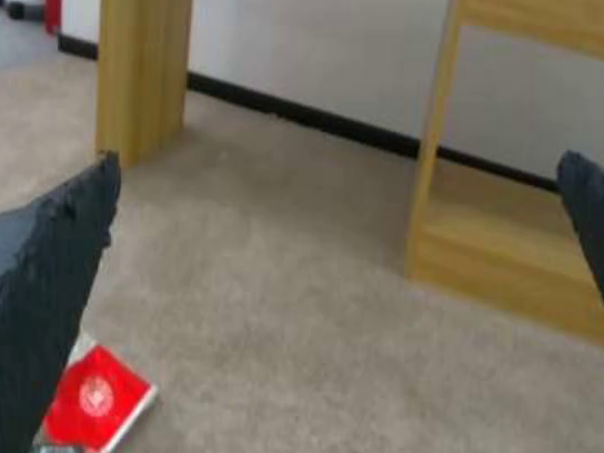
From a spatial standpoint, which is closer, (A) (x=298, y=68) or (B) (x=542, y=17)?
(B) (x=542, y=17)

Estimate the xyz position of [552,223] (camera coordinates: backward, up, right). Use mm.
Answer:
(-1156, 5, 537)

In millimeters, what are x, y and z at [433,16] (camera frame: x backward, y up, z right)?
(-1508, 452, 374)

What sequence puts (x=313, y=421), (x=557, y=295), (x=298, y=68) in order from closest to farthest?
(x=313, y=421) → (x=557, y=295) → (x=298, y=68)

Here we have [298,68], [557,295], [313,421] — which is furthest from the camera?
[298,68]

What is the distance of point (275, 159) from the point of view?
4.640 ft

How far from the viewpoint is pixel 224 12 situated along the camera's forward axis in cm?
162.9

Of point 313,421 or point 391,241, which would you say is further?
point 391,241

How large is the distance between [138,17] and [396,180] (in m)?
0.731

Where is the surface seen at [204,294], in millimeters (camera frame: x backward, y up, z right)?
(-905, -85, -164)

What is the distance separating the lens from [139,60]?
3.817 ft

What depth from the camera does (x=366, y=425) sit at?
74.7cm

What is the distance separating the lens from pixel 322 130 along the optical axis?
1652 mm

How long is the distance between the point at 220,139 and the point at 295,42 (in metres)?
0.357

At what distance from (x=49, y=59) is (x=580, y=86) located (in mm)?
1600

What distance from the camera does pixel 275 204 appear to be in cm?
120.9

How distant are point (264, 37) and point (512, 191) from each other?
0.801 m

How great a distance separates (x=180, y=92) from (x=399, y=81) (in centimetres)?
63.3

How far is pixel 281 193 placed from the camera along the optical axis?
1.255 m

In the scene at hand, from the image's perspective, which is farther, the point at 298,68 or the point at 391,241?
the point at 298,68

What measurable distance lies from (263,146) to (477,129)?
2.046 ft

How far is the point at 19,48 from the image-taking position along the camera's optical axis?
1726 millimetres

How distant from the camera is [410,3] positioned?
1513 millimetres
